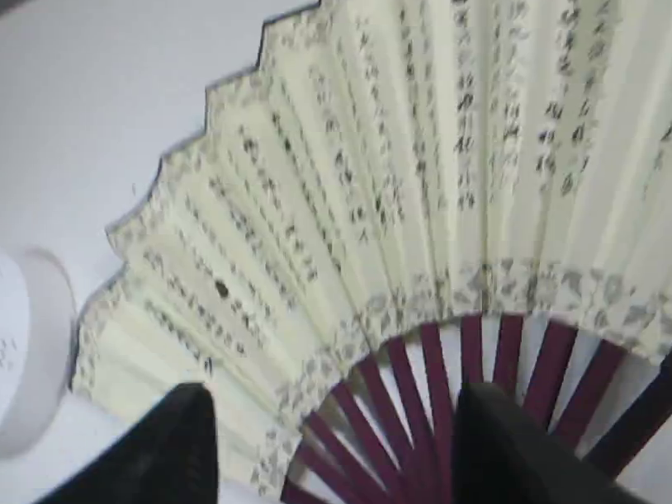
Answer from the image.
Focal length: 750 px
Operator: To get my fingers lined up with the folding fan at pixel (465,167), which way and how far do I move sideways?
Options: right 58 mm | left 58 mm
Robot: right 58 mm
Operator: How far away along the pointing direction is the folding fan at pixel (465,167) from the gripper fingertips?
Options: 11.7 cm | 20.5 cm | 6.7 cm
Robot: 20.5 cm
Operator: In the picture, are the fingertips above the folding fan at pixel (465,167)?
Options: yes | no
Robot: no
